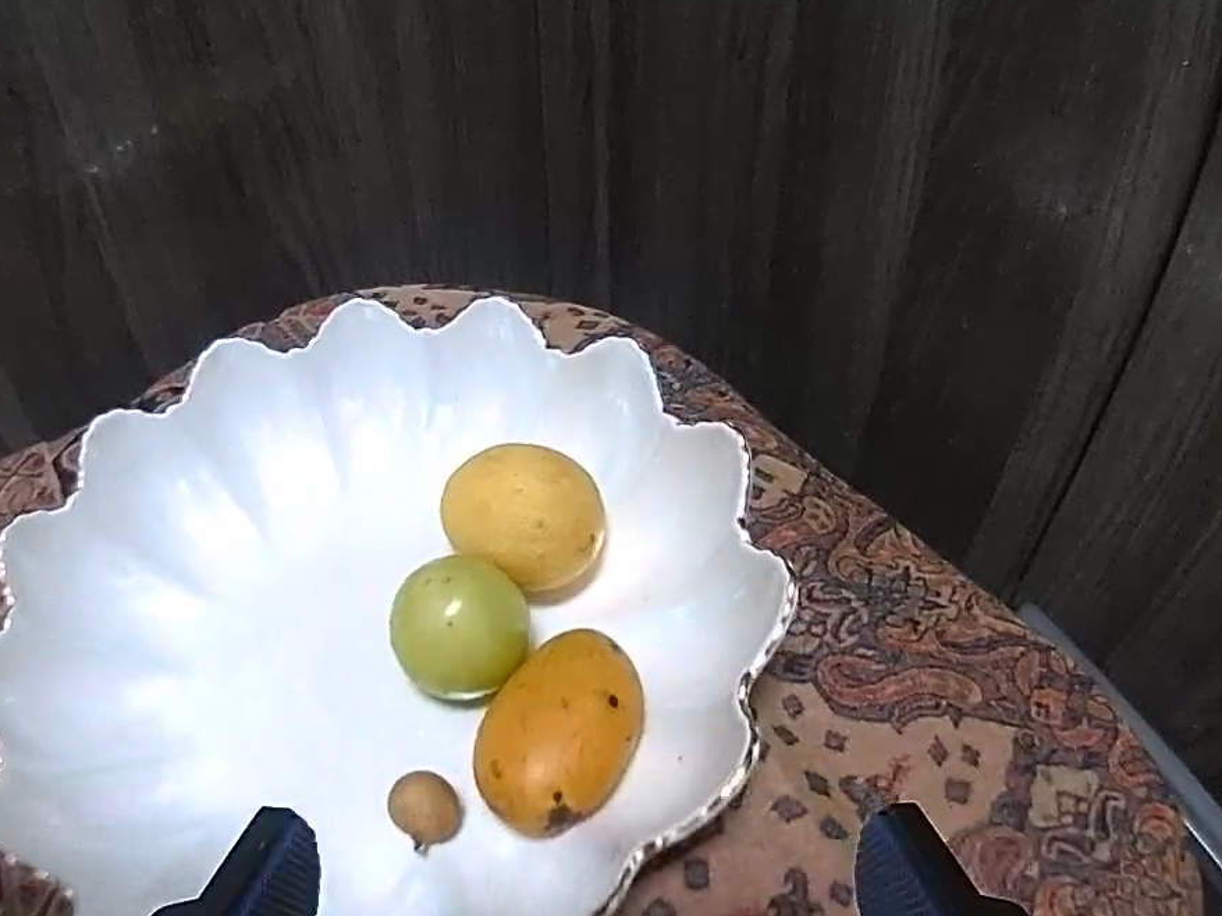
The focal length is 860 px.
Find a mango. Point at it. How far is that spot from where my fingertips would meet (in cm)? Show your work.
Where the fingertips would meet: at (591, 819), depth ≈ 12.9 cm
Mango: at (557, 730), depth ≈ 25.1 cm
Ahead = object depth - fingertip depth = 25.1 - 12.9 = 12.2 cm
Right of the fingertips ≈ -0.9 cm
Down from the fingertips ≈ 0.7 cm
Distance = sqrt(ahead^2 + right^2 + down^2) = sqrt(12.2^2 + (-0.9)^2 + 0.7^2) = 12.3 cm
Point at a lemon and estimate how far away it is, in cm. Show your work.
Position in the image: (522, 518)
Opposite edges: (458, 469), (600, 559)
Span in pixels = sqrt((600 - 458)^2 + (559 - 469)^2) = 168 px
True span ≈ 6.1 cm
Distance from the camera = focal length * true span / span in pixels = 860 * 6.1 / 168 = 31.2 cm
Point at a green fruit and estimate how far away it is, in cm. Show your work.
Position in the image: (459, 629)
Opposite edges: (407, 675), (510, 580)
Span in pixels = sqrt((510 - 407)^2 + (675 - 580)^2) = 140 px
True span ≈ 4.8 cm
Distance from the camera = focal length * true span / span in pixels = 860 * 4.8 / 140 = 29.5 cm
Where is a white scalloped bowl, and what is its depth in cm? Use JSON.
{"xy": [130, 629], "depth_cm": 30.4}
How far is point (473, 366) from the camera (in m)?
0.350
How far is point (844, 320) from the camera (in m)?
0.413
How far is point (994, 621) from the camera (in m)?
0.323
